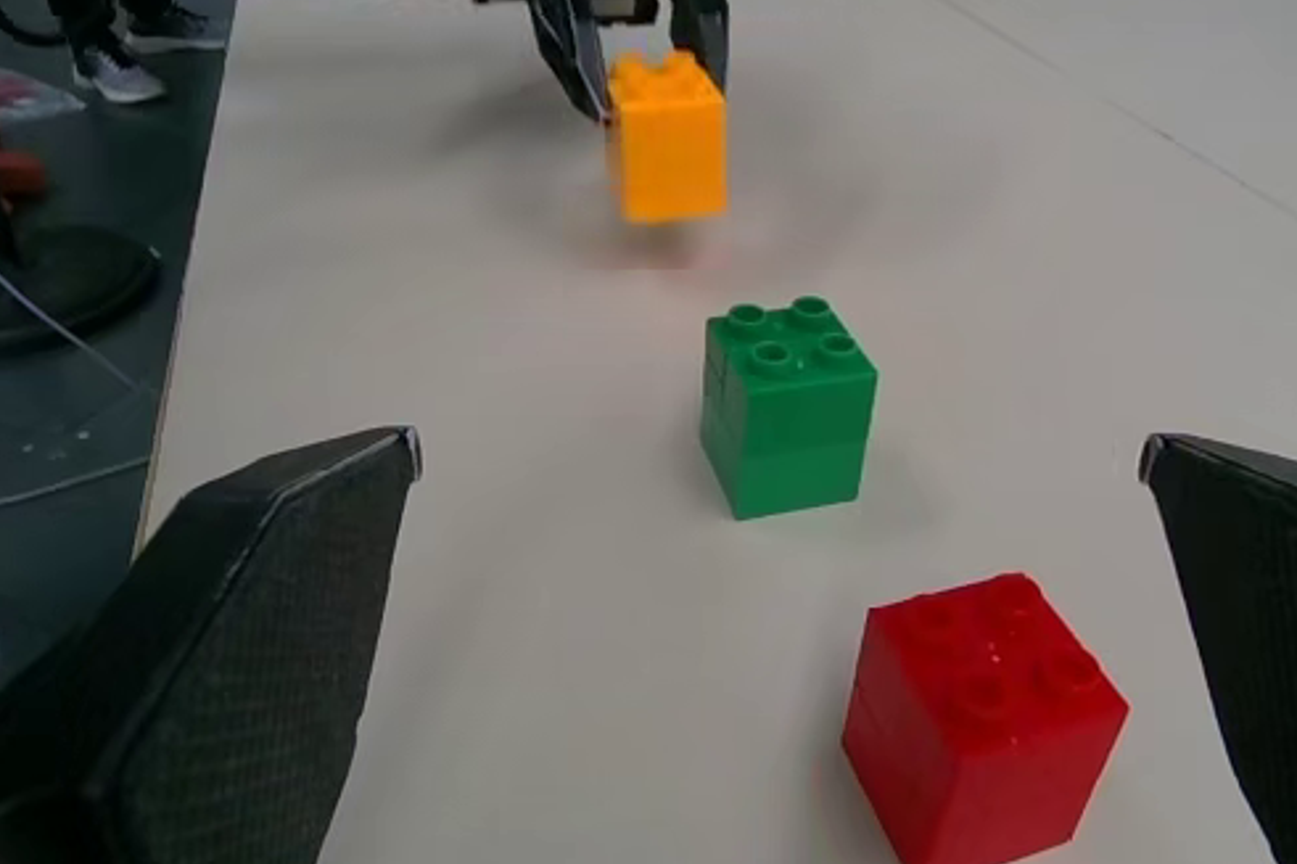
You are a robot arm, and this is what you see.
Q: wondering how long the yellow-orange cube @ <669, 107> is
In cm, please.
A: It measures roughly 4.6 centimeters.
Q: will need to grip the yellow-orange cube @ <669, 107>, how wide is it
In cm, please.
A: About 3.2 centimeters, judging by the image.
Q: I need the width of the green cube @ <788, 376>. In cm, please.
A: Just about 3.9 centimeters.
